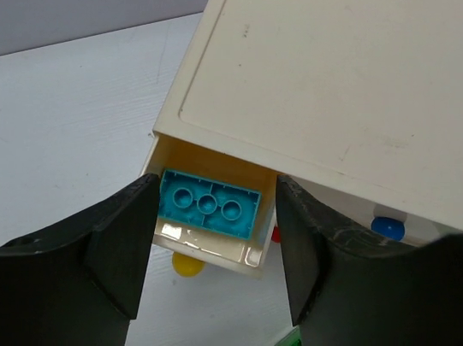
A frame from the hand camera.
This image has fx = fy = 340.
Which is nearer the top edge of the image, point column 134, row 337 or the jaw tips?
the jaw tips
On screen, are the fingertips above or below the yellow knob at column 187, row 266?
above
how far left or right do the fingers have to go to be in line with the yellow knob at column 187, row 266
17 millimetres left
